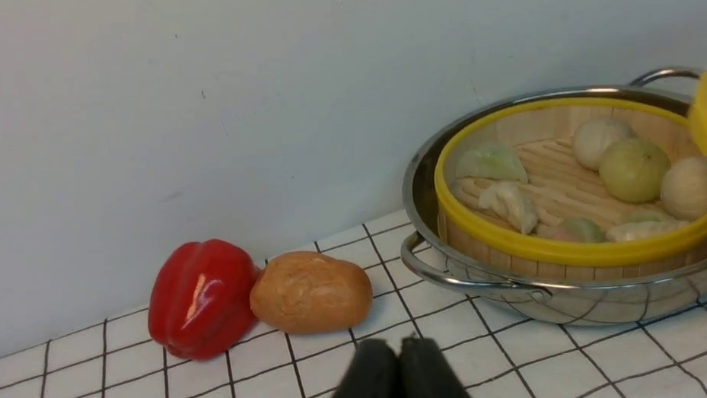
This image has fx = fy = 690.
Calculate the distance from the brown bread roll @ (311,291) to the shiny steel pot @ (577,298). A rough figure will do.
Straight line: 7 inches.

Out of the spot at (176,207) and the brown bread roll @ (311,291), which is closer in?
The brown bread roll @ (311,291) is closer.

Can you tell how far the steamer @ (577,187) is from the camera? A rough figure will do.
That's 22 inches.

Checking: how far is the red bell pepper @ (200,298) from my camera right now? A rough figure will do.
That's 20 inches.

If I'm looking through this camera, how far away is the shiny steel pot @ (577,298)? A rough figure will do.
About 17 inches from the camera.

Camera distance of the spot at (41,169)? A rough figure will do.
Estimated at 21 inches.

